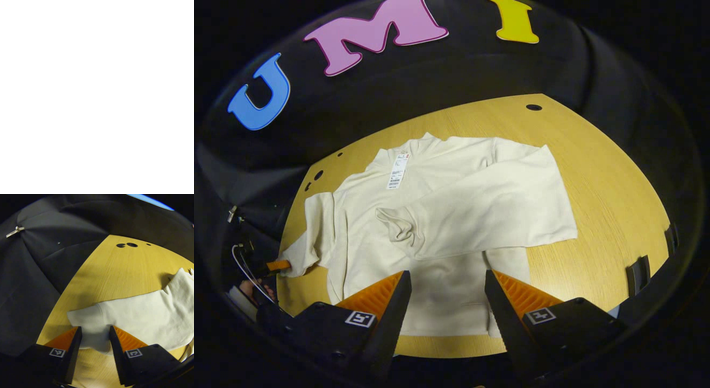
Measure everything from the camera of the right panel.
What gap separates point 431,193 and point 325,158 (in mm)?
638

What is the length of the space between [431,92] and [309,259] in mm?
669

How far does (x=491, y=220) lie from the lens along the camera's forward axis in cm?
25.5

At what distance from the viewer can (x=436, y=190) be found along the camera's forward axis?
33.1cm

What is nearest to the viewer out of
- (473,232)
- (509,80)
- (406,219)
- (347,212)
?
(473,232)

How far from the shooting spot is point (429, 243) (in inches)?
10.39

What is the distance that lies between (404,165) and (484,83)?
17.52 inches

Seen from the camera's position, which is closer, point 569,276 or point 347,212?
point 569,276

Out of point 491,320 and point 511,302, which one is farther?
point 491,320

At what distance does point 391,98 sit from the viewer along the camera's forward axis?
1.551ft

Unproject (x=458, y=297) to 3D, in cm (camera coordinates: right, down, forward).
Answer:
(1.1, 16.4, 20.2)

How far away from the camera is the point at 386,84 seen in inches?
16.22

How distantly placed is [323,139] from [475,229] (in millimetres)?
682

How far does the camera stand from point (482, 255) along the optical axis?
0.23 m

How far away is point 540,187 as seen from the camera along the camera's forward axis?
0.906 feet

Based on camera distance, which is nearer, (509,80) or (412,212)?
(412,212)

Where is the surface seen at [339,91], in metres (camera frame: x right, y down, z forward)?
(-0.360, -0.385, 0.377)

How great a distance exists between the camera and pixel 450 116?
1.765ft

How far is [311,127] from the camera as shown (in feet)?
1.41

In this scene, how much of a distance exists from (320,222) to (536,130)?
0.65 metres

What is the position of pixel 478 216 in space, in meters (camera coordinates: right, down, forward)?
(0.043, 0.040, 0.271)

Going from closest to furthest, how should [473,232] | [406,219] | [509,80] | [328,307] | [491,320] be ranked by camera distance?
[328,307]
[491,320]
[473,232]
[406,219]
[509,80]

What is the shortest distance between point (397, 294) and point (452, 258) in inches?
5.99
